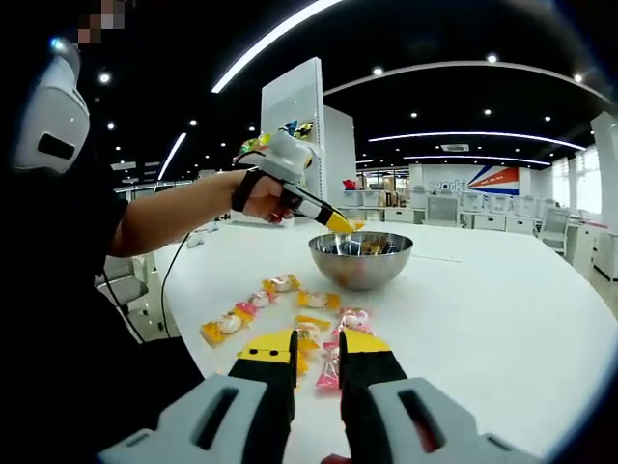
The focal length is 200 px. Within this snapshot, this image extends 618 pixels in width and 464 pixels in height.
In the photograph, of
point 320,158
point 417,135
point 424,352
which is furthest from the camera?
point 417,135

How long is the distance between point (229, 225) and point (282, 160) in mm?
1295

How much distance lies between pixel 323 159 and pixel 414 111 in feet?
11.053

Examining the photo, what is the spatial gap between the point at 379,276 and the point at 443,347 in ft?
0.503

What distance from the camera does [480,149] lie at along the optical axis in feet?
14.846

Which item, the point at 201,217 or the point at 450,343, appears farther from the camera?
the point at 201,217

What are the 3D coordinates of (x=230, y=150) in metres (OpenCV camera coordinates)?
(-2.603, -2.459, 5.303)

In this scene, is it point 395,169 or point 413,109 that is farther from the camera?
point 395,169

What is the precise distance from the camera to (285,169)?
0.995 ft

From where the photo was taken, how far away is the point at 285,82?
1.418 meters

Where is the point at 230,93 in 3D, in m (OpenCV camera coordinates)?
(-1.504, -2.398, 2.651)

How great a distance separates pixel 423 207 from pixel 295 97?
6.023ft

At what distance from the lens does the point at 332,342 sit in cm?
22.7

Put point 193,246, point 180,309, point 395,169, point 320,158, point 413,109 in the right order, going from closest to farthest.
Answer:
point 180,309 → point 193,246 → point 320,158 → point 413,109 → point 395,169

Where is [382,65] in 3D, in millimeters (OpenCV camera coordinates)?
(936, -2421, 2083)

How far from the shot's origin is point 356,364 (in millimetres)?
72

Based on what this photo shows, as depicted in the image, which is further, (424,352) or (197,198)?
(197,198)

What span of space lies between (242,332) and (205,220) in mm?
199

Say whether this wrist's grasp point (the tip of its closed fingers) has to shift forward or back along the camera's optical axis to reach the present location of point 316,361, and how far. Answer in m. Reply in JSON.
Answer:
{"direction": "forward", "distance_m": 0.069}

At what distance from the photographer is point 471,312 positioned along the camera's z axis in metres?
0.237

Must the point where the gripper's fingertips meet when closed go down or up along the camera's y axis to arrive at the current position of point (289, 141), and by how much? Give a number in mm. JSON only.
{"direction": "up", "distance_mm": 198}

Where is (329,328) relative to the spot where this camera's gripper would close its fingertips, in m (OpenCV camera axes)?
(0.005, 0.076, 0.133)

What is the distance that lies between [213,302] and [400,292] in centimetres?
34.9

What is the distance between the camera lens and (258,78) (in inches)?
94.71

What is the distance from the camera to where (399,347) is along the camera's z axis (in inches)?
8.09

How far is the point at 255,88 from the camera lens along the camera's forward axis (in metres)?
2.662

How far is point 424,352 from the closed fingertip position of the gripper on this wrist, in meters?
0.155
